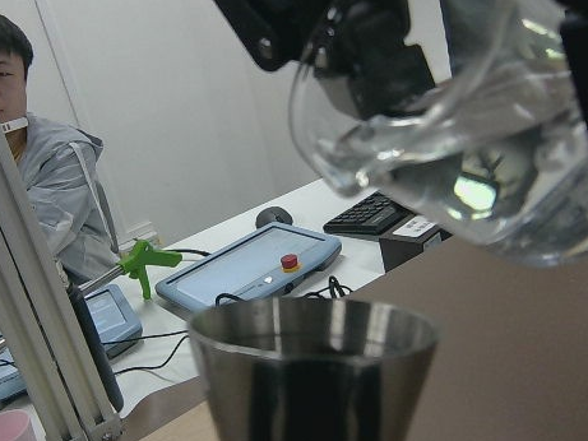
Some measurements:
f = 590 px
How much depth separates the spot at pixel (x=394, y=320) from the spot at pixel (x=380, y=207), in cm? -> 101.7 cm.
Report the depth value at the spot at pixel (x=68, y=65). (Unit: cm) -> 232.8 cm.
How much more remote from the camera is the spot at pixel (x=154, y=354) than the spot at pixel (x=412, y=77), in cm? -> 79.2 cm.
